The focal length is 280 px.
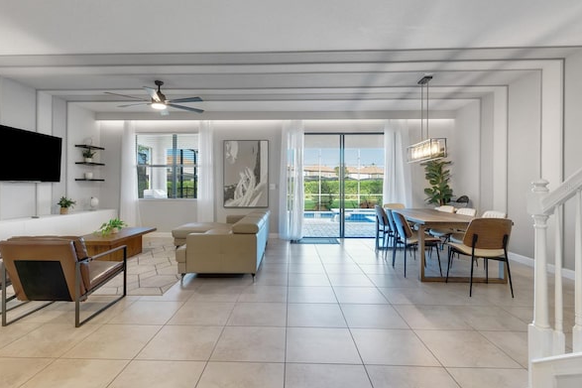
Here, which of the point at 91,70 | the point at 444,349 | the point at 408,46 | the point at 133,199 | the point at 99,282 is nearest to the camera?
the point at 444,349

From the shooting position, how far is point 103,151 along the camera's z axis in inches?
262

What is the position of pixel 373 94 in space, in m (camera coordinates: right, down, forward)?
(1.54, -1.88, 5.30)

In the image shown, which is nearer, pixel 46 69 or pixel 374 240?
pixel 46 69

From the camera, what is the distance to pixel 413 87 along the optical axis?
4946 millimetres

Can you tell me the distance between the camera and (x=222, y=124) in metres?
6.68

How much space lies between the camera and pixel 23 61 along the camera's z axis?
3.74 metres

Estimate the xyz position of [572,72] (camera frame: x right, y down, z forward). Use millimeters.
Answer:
(3685, -1594, 3767)

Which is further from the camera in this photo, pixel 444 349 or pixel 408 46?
pixel 408 46

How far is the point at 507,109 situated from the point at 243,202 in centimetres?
546

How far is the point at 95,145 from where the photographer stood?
257 inches

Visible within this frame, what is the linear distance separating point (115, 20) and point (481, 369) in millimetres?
4442

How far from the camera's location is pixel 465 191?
20.0ft

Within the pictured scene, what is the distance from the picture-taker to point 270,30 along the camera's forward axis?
3132mm

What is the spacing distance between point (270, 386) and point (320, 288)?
5.78 ft

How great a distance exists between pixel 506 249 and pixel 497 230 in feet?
0.95

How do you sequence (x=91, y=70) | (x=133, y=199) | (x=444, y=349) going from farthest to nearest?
(x=133, y=199)
(x=91, y=70)
(x=444, y=349)

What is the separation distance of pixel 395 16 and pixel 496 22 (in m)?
1.10

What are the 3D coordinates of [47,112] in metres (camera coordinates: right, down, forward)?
(-4.69, -1.57, 5.17)

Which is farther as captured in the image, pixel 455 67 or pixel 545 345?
pixel 455 67

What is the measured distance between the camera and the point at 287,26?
3059 mm

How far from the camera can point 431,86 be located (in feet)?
16.0

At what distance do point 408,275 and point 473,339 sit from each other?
5.53 feet
